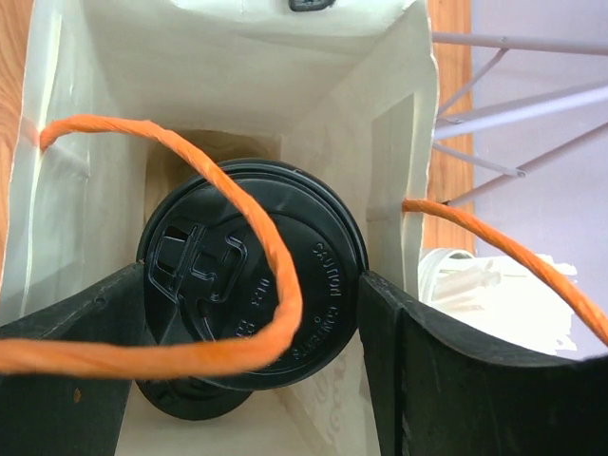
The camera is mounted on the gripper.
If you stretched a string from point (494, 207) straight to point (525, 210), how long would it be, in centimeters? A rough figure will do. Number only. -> 5
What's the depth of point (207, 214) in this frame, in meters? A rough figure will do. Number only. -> 0.14
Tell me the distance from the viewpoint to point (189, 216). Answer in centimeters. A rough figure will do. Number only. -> 14
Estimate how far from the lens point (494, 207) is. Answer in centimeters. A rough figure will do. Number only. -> 72
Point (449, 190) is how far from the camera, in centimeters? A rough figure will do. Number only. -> 69
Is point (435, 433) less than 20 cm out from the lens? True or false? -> true
